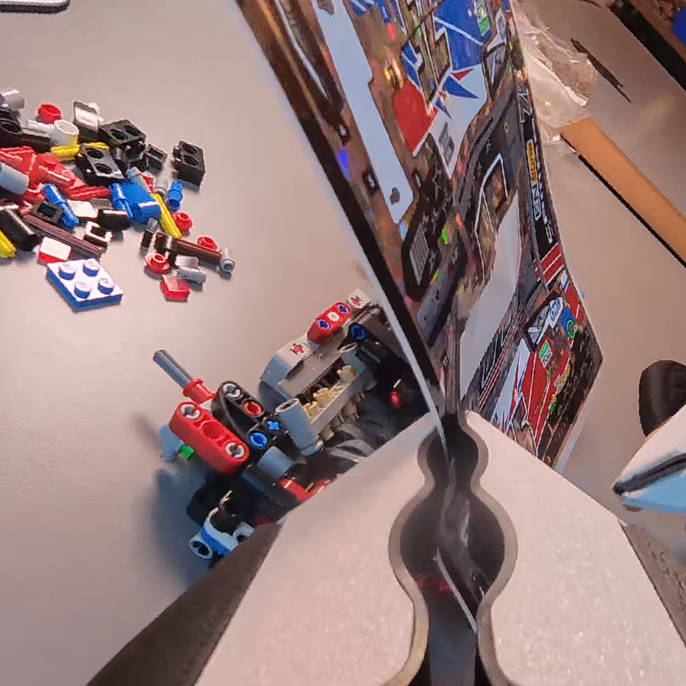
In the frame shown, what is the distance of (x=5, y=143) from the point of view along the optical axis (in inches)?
10.10

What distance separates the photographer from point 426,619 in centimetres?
7.2

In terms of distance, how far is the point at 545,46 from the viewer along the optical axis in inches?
27.18

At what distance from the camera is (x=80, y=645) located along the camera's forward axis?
147mm
